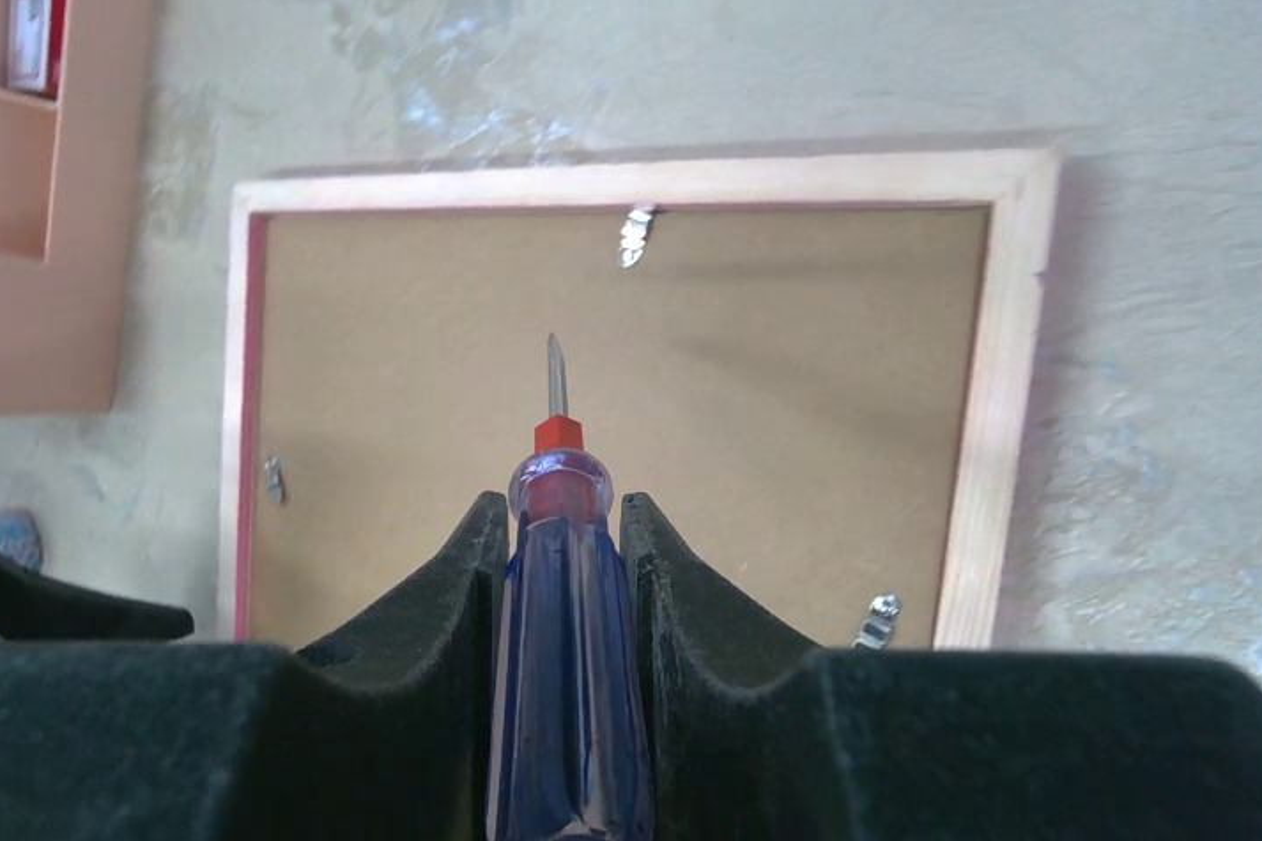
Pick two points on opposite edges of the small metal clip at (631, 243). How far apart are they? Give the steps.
True span ≈ 2.2 cm
Edges: (626, 266), (642, 204)
Span in pixels = sqrt((642 - 626)^2 + (266 - 204)^2) = 64 px
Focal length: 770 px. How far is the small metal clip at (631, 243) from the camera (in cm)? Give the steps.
Depth = focal length * true span / span in pixels = 770 * 2.2 / 64 = 26.5 cm
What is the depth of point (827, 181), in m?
0.23
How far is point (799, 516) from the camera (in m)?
0.25
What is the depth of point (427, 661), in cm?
7.0
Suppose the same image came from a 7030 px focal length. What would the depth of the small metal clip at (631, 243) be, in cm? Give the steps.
Depth = focal length * true span / span in pixels = 7030 * 2.2 / 64 = 241.7 cm
